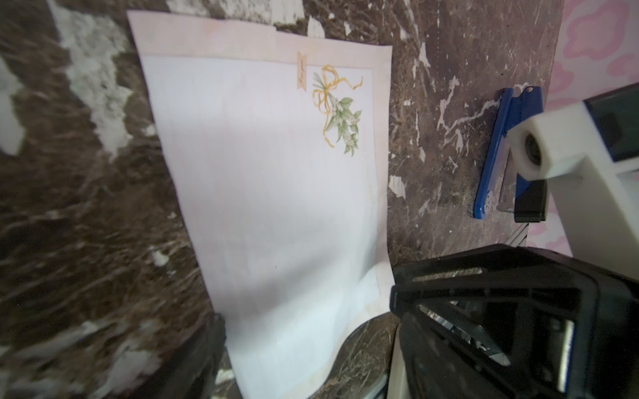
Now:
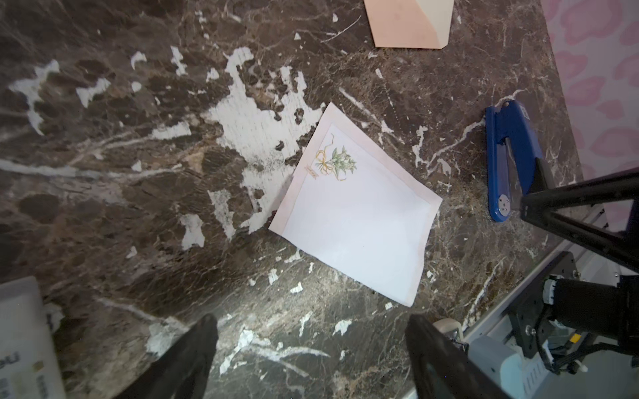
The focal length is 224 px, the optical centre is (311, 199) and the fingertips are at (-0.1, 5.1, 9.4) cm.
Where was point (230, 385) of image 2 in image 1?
out of view
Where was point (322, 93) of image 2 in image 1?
out of view
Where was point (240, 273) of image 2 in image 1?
[131, 236]
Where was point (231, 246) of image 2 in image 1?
[113, 172]
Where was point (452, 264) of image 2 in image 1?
[434, 257]
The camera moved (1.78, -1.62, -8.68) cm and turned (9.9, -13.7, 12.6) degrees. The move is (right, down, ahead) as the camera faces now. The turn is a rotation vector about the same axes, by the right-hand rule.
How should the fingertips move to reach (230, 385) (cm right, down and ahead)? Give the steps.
Match in image 1: out of view, so can't triangulate
Estimated depth ~ 15.9 cm
Right of the camera ~ -5.7 cm
Down from the camera ~ 12.4 cm
Offset = (right, down, depth) - fingertips = (-5.7, 12.4, 15.9) - (-0.1, 5.1, 9.4) = (-5.6, 7.3, 6.5) cm
If I closed now, would that point be between the fingertips? no
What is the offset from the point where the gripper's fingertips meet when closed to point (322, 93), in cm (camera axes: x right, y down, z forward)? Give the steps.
Match in image 1: out of view, so can't triangulate
Estimated depth ~ 21.2 cm
Right of the camera ~ 1.1 cm
Down from the camera ~ -9.4 cm
Offset = (right, down, depth) - fingertips = (1.1, -9.4, 21.2) - (-0.1, 5.1, 9.4) = (1.2, -14.5, 11.8) cm
If I closed now, would that point be between the fingertips? no
